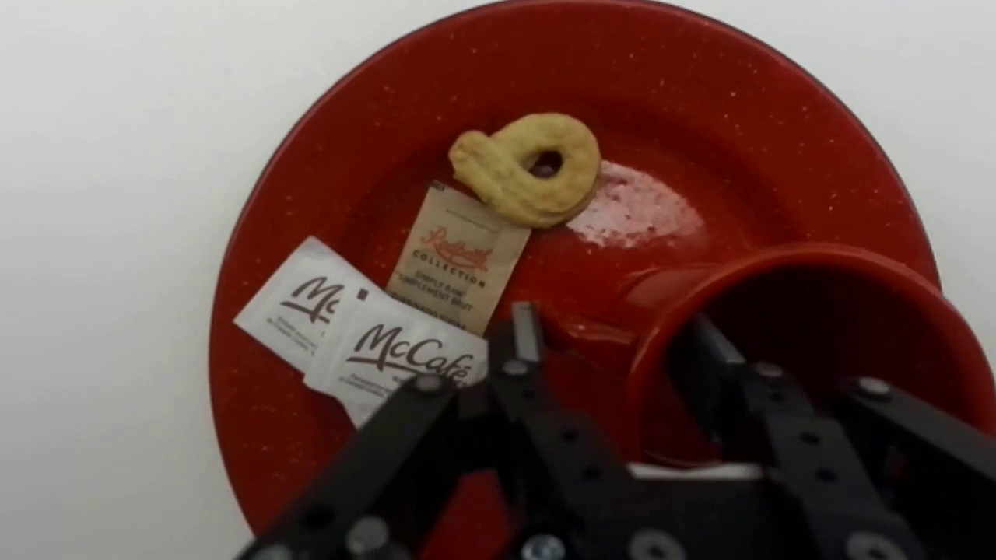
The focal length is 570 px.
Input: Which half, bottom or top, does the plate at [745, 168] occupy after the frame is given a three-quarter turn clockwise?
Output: top
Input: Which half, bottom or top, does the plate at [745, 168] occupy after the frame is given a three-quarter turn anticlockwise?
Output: bottom
